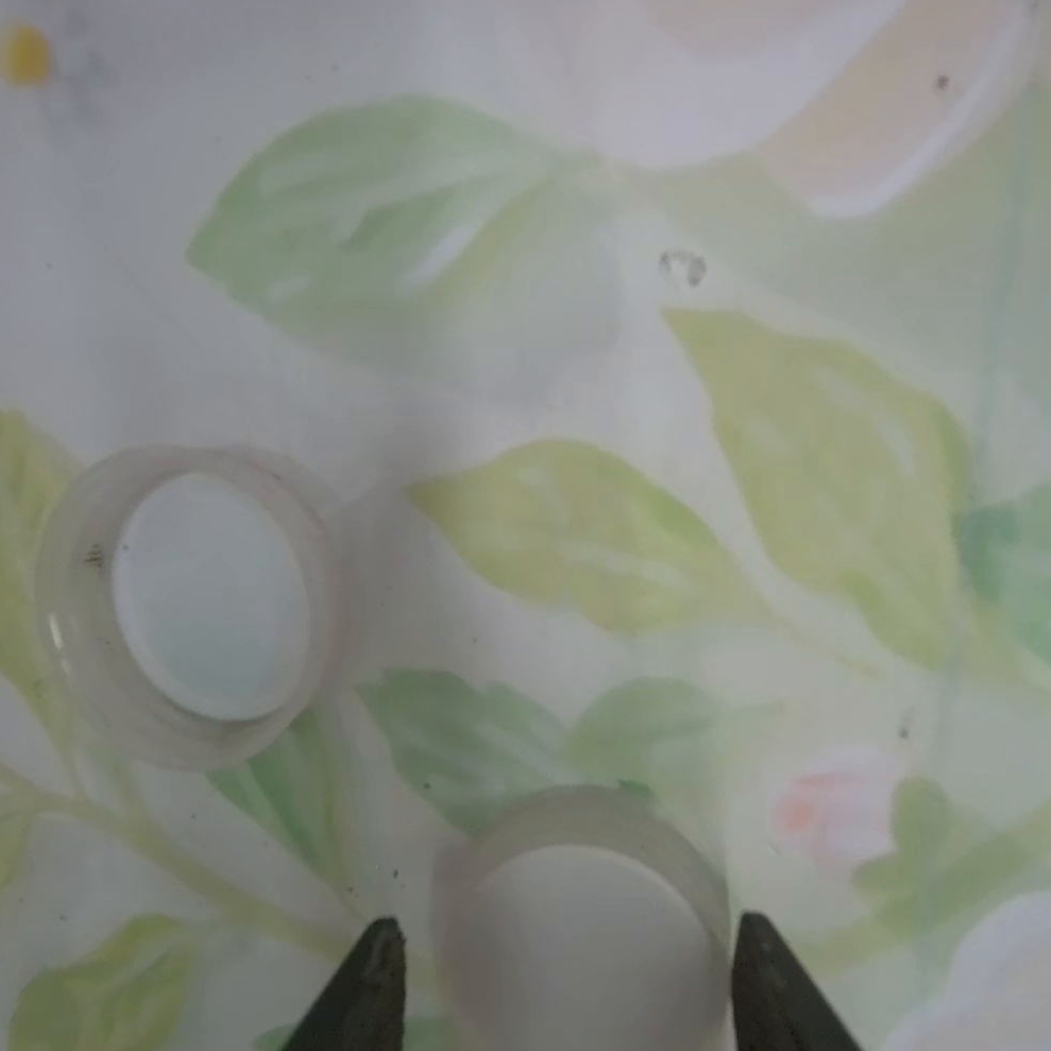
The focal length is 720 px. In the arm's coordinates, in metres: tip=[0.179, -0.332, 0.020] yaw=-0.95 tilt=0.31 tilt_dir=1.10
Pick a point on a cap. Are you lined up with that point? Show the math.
Cap: pixel (592, 998)
Going straight down, the gripper lands at: (576, 961)
Gap right in the image ≈ 0.002 m
Gap up in the image ≈ -0.004 m
Image right, in the arm's axes = (cos(yaw), sin(yaw)) = (cos(-0.95), sin(-0.95)) = (0.582, -0.813)
Image up, in the arm's axes = (-sin(yaw), cos(yaw)) = (0.813, 0.582)
Move = gap right * image right + gap up * image up = 0.002 * (0.582, -0.813) + (-0.004) * (0.813, 0.582) = (-0.002, -0.004) m
Target = tip + move = (0.179, -0.332) + (-0.002, -0.004) = (0.177, -0.336) m
Distance to move = sqrt((-0.002)^2 + (-0.004)^2) = 0.004 m
Lined up (within 0.02 m)? 0.004 < 0.02, so yes
